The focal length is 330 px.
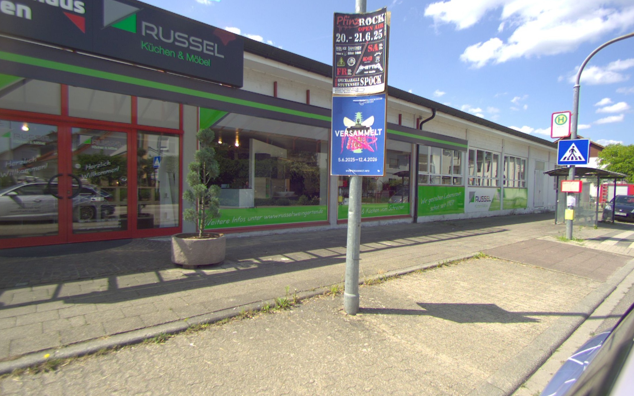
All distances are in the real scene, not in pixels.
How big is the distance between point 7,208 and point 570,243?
50.5 feet

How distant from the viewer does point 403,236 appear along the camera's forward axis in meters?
9.06

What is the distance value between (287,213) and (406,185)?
19.9ft

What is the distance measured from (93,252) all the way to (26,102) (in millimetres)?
2796

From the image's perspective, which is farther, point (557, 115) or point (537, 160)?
point (537, 160)

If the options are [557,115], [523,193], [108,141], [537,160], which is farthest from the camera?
[537,160]

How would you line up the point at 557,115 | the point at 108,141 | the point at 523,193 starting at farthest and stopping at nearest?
1. the point at 523,193
2. the point at 557,115
3. the point at 108,141

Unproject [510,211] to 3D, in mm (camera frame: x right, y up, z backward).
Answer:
(11476, -769, -19796)

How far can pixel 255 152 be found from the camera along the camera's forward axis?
955 centimetres

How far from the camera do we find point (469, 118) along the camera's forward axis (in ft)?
48.0

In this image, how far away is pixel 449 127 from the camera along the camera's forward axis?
14.9 metres

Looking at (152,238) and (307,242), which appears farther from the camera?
(307,242)

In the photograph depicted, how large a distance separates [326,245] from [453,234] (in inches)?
179

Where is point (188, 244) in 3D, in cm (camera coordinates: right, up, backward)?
(-196, -68, -505)

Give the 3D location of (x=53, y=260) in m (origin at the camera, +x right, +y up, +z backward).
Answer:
(-3.86, -0.88, -4.79)

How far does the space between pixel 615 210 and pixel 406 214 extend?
1183 cm

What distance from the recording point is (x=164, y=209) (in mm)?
7616

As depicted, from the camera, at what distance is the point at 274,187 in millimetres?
11061

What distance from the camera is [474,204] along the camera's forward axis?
16.8 metres

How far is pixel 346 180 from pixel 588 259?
33.2 ft

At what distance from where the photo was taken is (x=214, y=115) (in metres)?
7.78

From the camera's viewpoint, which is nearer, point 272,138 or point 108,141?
point 108,141

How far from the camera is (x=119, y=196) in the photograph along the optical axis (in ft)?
33.2
